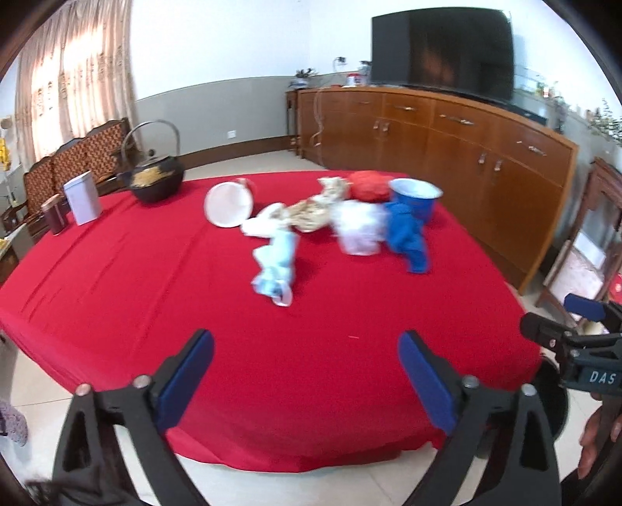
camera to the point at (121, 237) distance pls around 358 mm
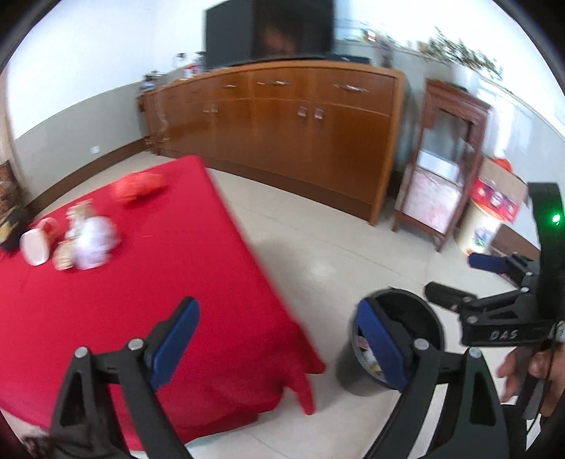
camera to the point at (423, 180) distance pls around 812 mm
